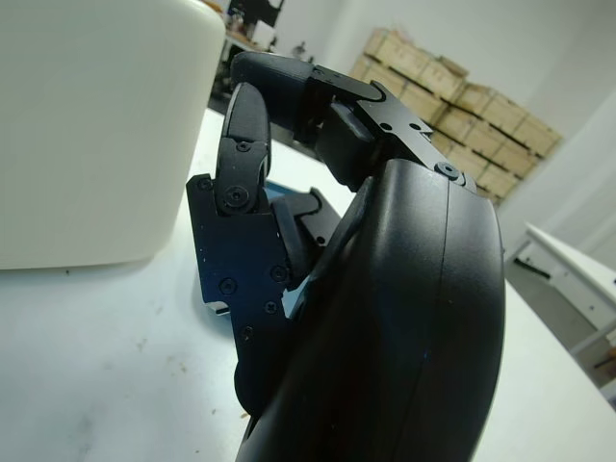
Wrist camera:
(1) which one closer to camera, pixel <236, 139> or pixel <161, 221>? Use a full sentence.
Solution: When pixel <236, 139> and pixel <161, 221> are compared by distance to the camera, the closer is pixel <236, 139>.
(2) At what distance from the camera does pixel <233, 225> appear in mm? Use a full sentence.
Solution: The camera sees pixel <233, 225> at a depth of 80 millimeters.
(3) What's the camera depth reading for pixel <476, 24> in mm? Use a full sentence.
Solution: Pixel <476, 24> has a depth from the camera of 2616 millimeters.
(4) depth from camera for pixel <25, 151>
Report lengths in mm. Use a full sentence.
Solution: Pixel <25, 151> is at a depth of 135 millimeters.
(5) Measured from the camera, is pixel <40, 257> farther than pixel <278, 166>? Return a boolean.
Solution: False
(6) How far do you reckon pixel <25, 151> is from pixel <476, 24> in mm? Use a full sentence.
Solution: From pixel <25, 151> to pixel <476, 24> it is 3541 millimeters.
